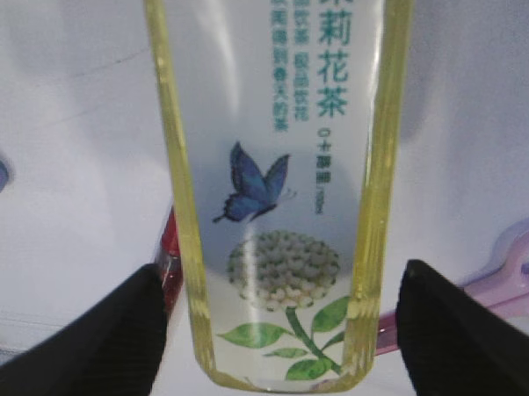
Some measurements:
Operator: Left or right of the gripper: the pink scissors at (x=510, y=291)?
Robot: right
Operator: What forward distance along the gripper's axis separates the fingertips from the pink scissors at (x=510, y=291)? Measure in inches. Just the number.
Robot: 1.7
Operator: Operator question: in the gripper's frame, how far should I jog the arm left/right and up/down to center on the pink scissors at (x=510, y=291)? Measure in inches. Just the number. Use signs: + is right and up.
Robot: (3.8, -1.7)
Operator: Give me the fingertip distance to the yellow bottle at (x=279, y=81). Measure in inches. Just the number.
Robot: 2.3
